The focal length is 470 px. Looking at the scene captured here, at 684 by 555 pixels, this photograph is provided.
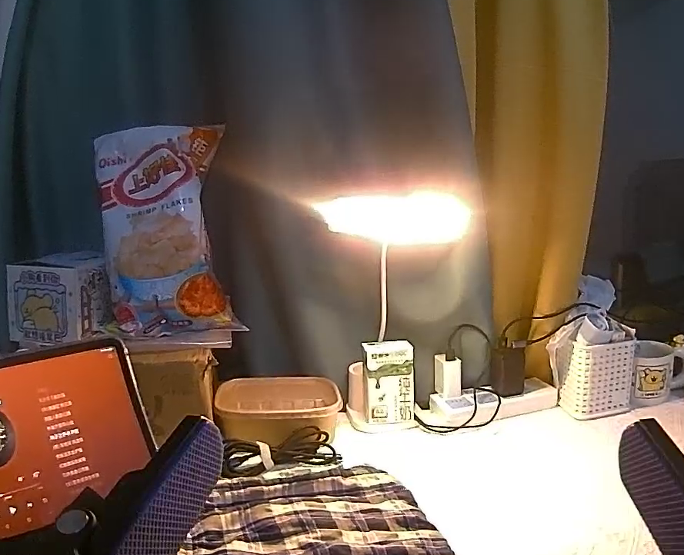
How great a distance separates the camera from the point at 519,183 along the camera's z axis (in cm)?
58.6

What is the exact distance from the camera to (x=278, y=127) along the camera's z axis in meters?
0.567

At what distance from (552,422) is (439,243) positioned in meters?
0.293

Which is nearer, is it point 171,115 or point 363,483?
point 363,483

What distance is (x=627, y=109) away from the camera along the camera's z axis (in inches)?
30.29

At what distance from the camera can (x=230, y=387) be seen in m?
0.611

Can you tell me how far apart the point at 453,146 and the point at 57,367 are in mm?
499

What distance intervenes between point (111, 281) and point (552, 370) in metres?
0.622

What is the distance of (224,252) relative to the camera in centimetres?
61.5

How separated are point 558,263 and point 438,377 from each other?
22.8cm

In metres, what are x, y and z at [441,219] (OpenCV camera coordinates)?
(0.111, -0.066, 0.521)

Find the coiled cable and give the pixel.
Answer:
(280, 448)

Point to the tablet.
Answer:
[28,436]

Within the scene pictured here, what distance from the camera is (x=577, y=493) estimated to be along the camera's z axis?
403 millimetres

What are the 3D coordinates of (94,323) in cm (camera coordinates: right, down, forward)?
(-32.7, 5.4, 55.3)

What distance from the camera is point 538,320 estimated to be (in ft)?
2.016

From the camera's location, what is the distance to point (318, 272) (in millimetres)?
599

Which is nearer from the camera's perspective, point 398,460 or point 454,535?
point 454,535

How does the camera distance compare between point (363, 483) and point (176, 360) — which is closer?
point (363, 483)
